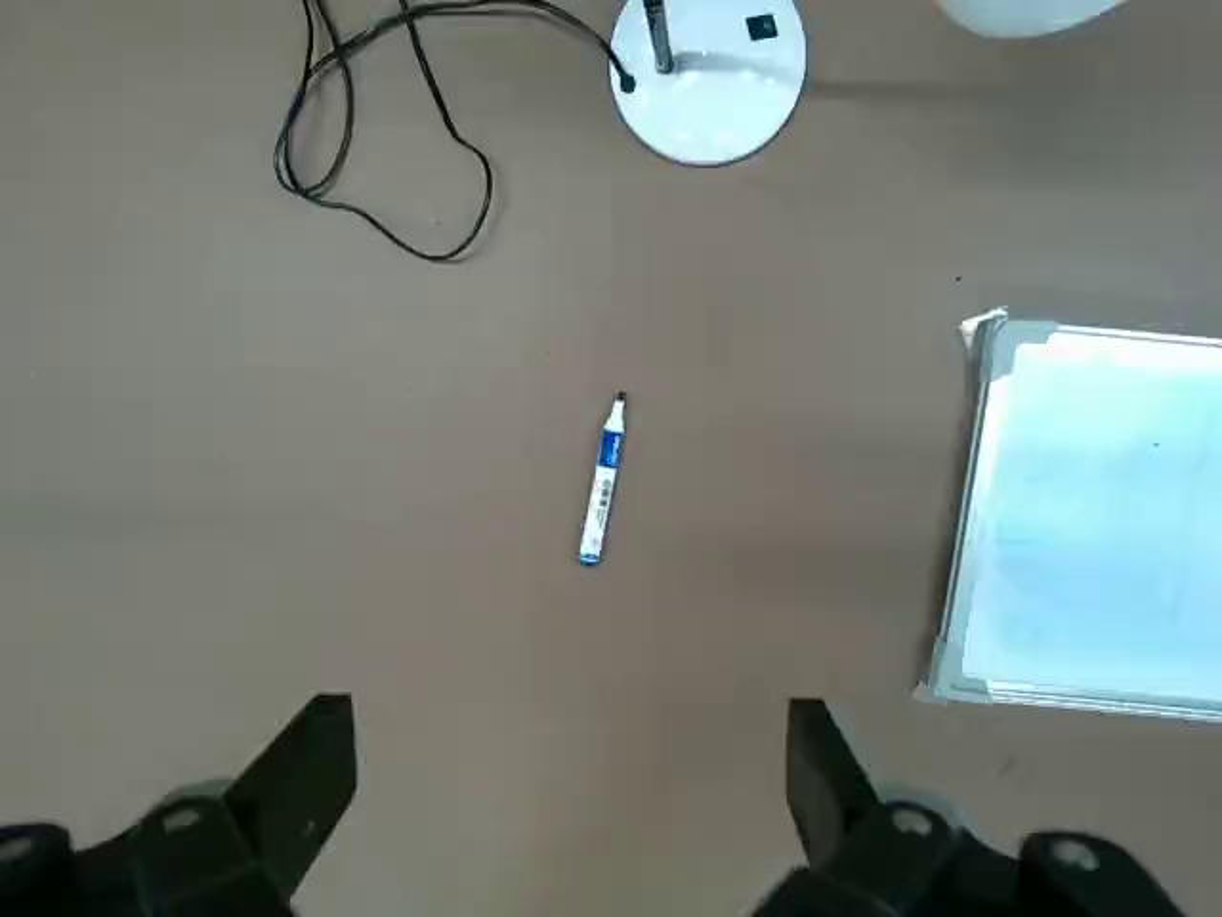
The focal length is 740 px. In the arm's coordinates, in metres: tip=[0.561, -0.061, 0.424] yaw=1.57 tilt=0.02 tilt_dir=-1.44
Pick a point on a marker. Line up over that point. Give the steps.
Marker: pixel (604, 480)
Going straight down, the gripper lands at: (623, 463)
Offset right in the picture ≈ -0.015 m
Offset up in the picture ≈ -0.011 m
Picture right, in the arm's axes = (cos(yaw), sin(yaw)) = (cos(1.57), sin(1.57)) = (0.001, 1.000)
Picture up, in the arm's axes = (-sin(yaw), cos(yaw)) = (-1.000, 0.001)
Move = offset right × picture right + offset up × picture up = -0.015 × (0.001, 1.000) + (-0.011) × (-1.000, 0.001) = (0.011, -0.015) m
Goal = tip + move = (0.561, -0.061) + (0.011, -0.015) = (0.572, -0.076) m
Distance to move = √(0.011² + (-0.015)²) = 0.019 m
Lined up already (within 0.02 m)? 0.019 < 0.02, so yes
